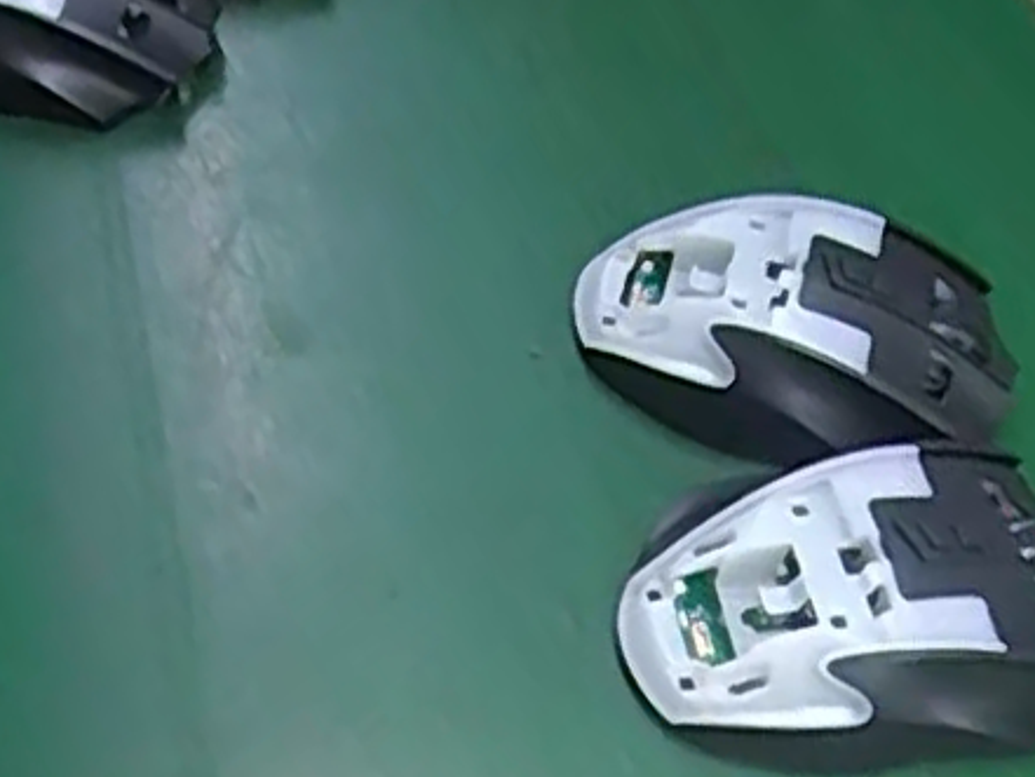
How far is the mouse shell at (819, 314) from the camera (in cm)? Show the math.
Endpoints: (575, 345), (991, 302)
Actual size ≈ 11.3 cm
Size in pixels = √((991 - 575)² + (345 - 302)²) = 418 px
Focal length ≈ 1340 px
Distance from the camera = focal length · actual size / size in pixels = 1340 · 11.3 / 418 = 36.2 cm
